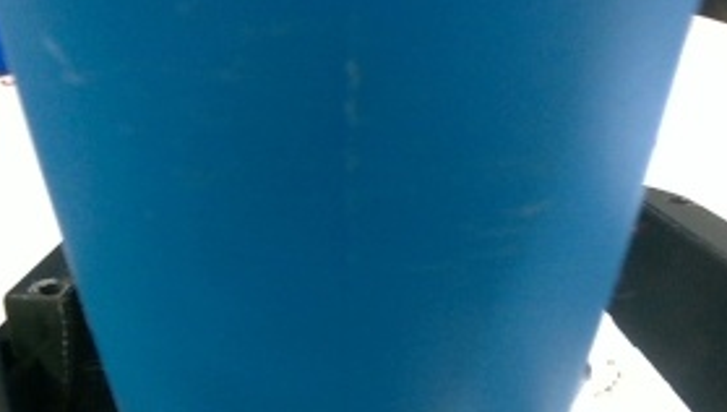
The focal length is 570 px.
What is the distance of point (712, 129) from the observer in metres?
0.260

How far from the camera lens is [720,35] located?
0.350m

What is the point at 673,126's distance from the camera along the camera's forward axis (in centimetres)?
26.3

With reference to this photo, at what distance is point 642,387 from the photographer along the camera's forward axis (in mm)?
154

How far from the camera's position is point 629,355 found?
0.531 feet

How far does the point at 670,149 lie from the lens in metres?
0.247

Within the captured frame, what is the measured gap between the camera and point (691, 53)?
0.328 meters
